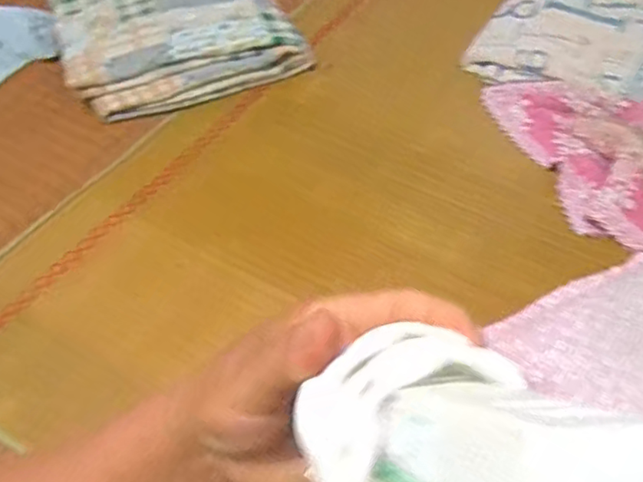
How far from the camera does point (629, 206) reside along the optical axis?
104.1 centimetres

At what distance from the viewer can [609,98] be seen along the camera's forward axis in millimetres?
1159

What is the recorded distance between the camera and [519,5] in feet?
4.643

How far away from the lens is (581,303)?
872mm

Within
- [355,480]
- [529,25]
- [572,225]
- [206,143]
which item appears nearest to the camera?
[355,480]

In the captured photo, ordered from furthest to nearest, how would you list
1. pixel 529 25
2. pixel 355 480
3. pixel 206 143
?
pixel 529 25 → pixel 206 143 → pixel 355 480

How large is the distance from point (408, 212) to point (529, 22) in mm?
597

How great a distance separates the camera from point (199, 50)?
4.083 ft

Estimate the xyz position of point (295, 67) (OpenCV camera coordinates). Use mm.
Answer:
(-51, -350, 1297)

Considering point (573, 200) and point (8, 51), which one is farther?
point (8, 51)

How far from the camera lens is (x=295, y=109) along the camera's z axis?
4.056ft

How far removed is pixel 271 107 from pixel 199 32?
0.693 ft

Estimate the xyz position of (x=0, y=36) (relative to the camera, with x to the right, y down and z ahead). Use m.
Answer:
(-0.685, -0.429, 1.370)

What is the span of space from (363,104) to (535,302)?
1.795ft

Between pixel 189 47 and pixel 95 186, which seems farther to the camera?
pixel 189 47

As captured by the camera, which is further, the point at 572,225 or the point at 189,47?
the point at 189,47

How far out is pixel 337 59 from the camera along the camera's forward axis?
133.4 cm

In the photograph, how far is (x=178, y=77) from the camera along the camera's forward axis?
4.049 feet

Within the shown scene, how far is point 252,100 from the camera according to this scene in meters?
1.255

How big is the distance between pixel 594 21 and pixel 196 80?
0.850 meters

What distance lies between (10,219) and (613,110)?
1.090 m

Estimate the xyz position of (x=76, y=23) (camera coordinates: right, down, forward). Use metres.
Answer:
(-0.512, -0.448, 1.339)

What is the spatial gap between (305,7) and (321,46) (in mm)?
170
